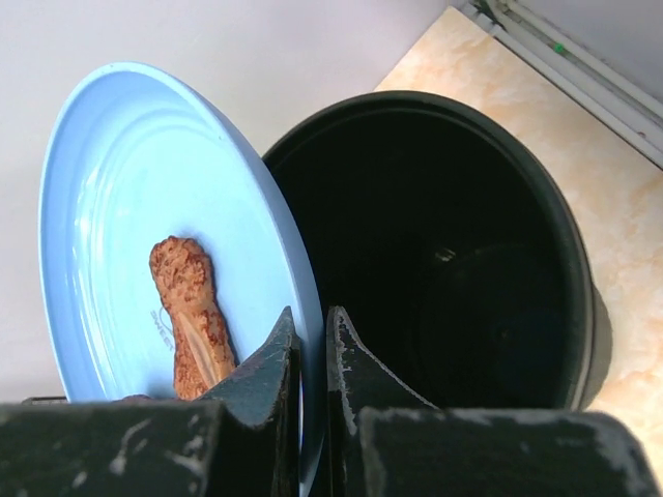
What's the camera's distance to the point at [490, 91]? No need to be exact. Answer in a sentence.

The z-distance from the camera to the point at [490, 91] is 0.50 metres.

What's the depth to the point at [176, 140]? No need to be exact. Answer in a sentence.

From the viewpoint of this photo, the point at [176, 140] is 0.18 metres away.

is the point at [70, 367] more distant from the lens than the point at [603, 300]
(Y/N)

N

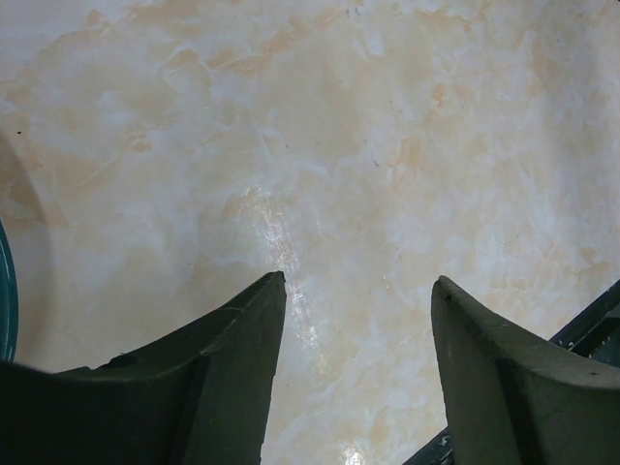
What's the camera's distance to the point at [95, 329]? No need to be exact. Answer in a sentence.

The z-distance from the camera to the point at [95, 329] is 0.18 metres.

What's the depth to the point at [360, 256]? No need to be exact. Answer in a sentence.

From the viewpoint of this photo, the point at [360, 256] is 0.24 metres away.

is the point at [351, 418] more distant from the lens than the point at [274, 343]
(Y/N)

Y

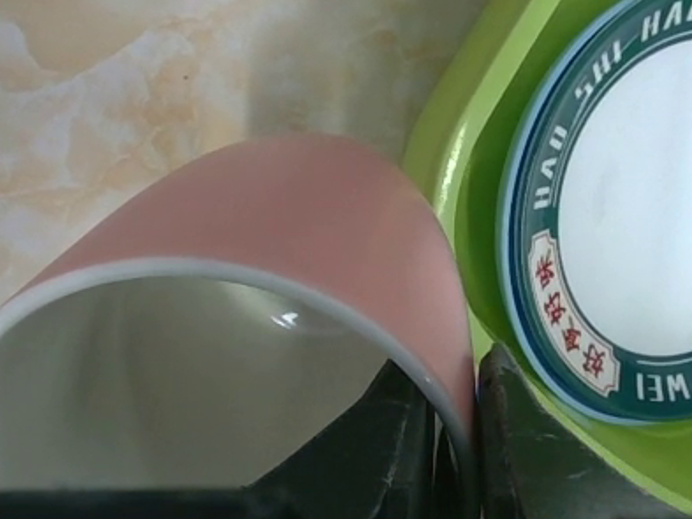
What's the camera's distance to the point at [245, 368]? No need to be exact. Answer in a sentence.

The z-distance from the camera to the point at [245, 368] is 0.19 metres.

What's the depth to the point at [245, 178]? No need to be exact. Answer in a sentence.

From the viewpoint of this photo, the point at [245, 178] is 0.14 metres away.

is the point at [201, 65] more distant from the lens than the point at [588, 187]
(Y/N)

N

